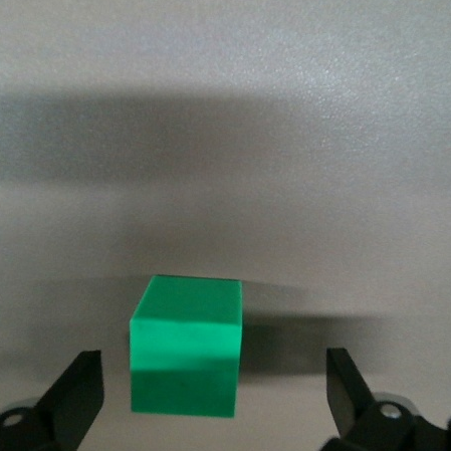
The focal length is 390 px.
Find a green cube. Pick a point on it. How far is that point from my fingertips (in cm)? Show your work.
Where the fingertips would meet: at (214, 357), depth ≈ 16.4 cm
Green cube: at (188, 318), depth ≈ 12.2 cm
Ahead = object depth - fingertip depth = 12.2 - 16.4 = -4.2 cm
Right of the fingertips ≈ -0.6 cm
Down from the fingertips ≈ -2.7 cm
Distance = √(ahead² + right² + down²) = √((-4.2)² + (-0.6)² + (-2.7)²) = 5.0 cm
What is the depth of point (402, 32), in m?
0.13
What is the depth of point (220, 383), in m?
0.12
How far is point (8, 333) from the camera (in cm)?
15.3
